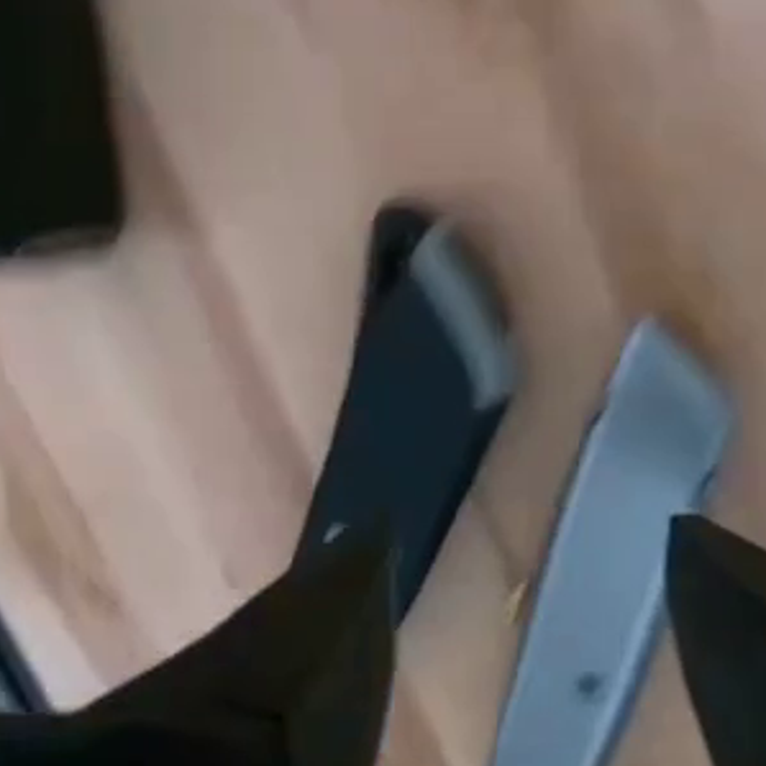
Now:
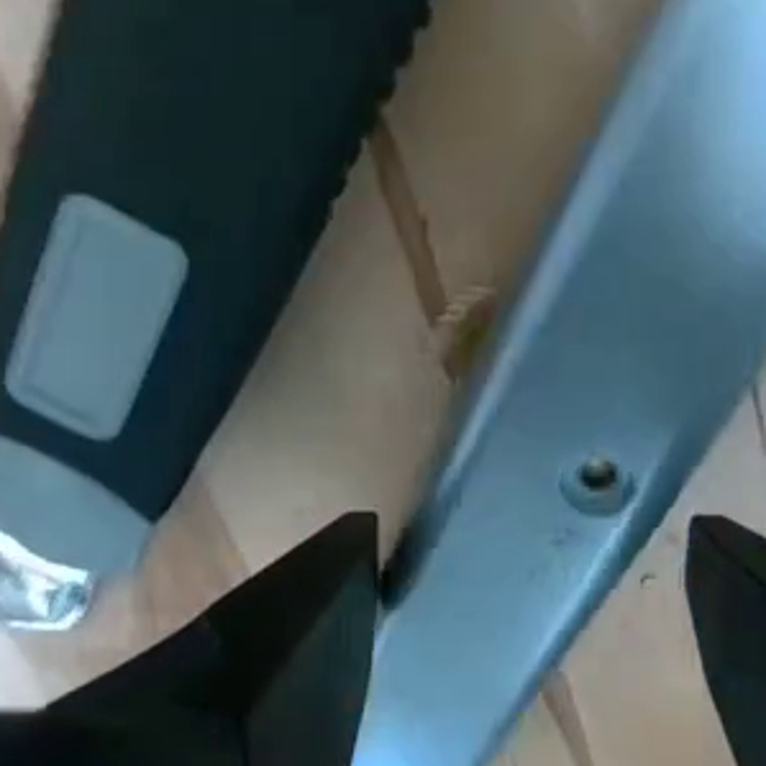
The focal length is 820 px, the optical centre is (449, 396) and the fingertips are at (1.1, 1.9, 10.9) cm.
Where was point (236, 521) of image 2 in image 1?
[417, 685]
